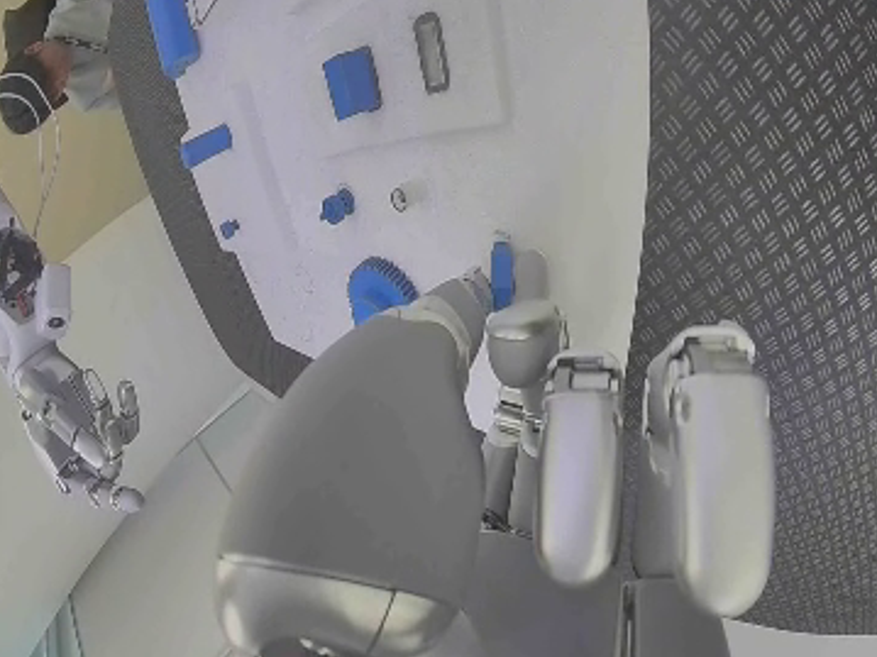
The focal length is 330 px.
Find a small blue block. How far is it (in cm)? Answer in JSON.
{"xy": [350, 76], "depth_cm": 11.2}
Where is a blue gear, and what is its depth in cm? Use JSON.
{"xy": [374, 286], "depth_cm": 19.2}
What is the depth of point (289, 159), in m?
0.186
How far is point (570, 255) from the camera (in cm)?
13.0
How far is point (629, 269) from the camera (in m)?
0.119
